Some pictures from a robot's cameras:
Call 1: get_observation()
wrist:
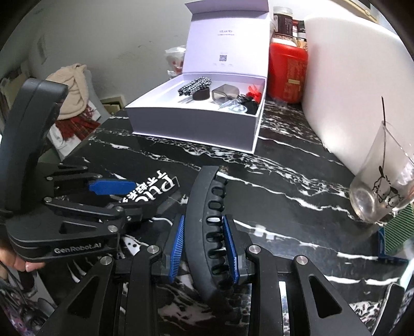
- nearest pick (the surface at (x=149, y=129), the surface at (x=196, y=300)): surface at (x=196, y=300)
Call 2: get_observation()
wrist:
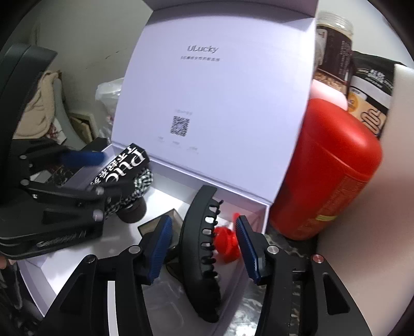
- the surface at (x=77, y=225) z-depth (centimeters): 6.6
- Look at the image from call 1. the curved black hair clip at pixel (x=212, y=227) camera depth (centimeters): 11.0
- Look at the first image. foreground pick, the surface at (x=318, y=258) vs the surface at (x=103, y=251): surface at (x=103, y=251)
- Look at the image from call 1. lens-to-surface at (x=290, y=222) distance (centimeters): 14.5
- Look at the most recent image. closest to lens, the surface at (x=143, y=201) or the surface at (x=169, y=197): surface at (x=143, y=201)
